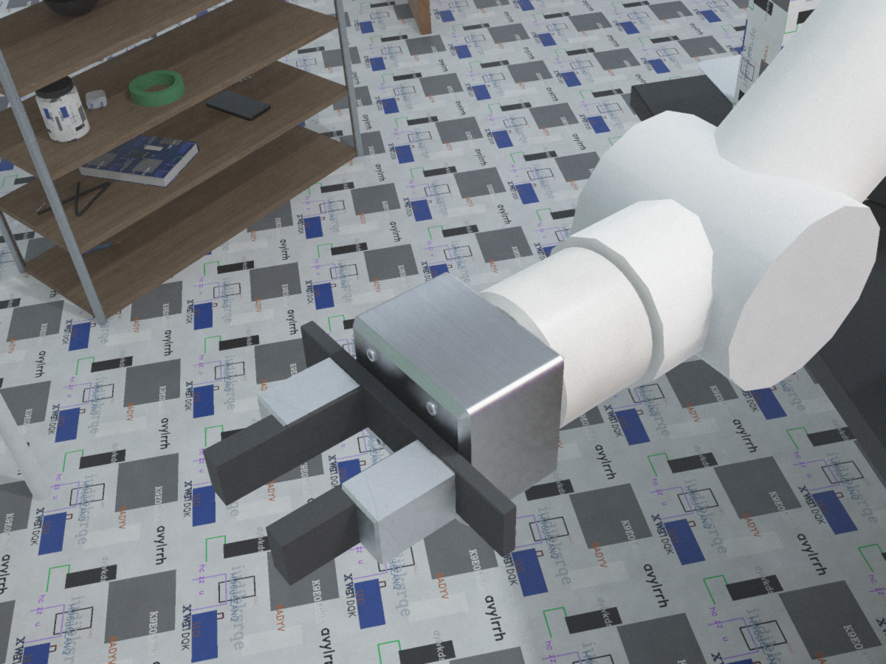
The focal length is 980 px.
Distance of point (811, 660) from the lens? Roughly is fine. Approx. 1.3 metres
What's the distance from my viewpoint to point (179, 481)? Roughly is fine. Approx. 1.6 metres
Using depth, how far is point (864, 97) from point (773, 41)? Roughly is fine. Approx. 0.6 metres
